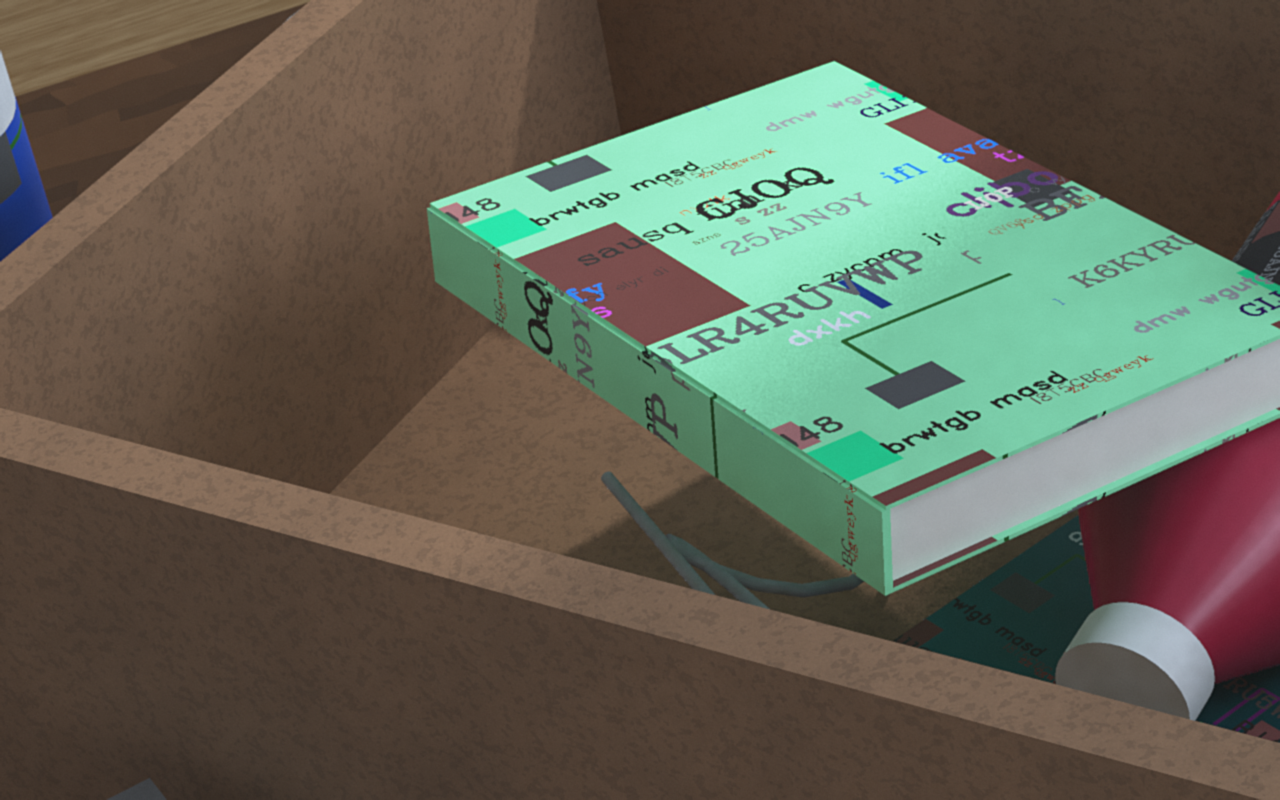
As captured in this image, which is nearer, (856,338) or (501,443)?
(856,338)

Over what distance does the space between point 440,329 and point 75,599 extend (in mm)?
205

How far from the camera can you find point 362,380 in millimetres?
832

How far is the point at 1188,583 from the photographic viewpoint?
0.652 metres

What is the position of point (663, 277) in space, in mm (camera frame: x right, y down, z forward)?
(5, -27, 691)

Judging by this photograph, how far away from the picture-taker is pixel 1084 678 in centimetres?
65.2

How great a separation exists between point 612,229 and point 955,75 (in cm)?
16.5

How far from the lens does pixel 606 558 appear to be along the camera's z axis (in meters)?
0.790

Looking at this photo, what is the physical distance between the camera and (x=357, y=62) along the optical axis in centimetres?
80.2

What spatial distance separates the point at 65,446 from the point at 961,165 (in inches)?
8.54

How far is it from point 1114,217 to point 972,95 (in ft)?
0.490

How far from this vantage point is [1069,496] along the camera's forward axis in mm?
636

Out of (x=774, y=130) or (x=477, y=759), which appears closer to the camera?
(x=477, y=759)

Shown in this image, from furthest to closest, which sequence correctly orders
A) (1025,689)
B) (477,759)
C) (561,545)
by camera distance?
(561,545) > (477,759) > (1025,689)

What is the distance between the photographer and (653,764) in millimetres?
603

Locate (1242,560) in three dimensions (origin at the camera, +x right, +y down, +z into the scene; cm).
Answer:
(12.5, 3.3, 65.3)

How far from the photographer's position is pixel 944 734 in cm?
55.4
